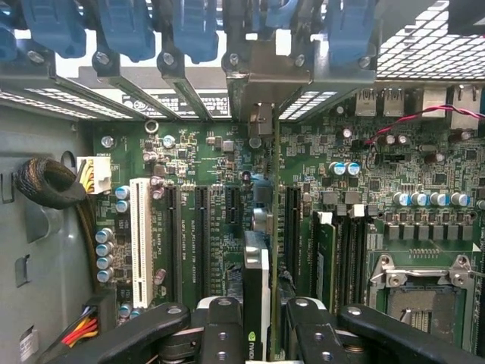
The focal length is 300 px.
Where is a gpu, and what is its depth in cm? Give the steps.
Location: (257, 304)
Endpoints: (242, 295), (270, 294)
Span in pixels = √((270 - 242)² + (295 - 294)²) = 28 px
Physical span ≈ 1.3 cm
Distance = focal length · physical span / span in pixels = 300 · 1.3 / 28 = 13.9 cm
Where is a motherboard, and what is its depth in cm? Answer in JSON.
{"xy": [220, 162], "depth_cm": 20.4}
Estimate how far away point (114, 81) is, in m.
0.099
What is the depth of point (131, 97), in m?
0.137
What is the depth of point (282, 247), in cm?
21.0
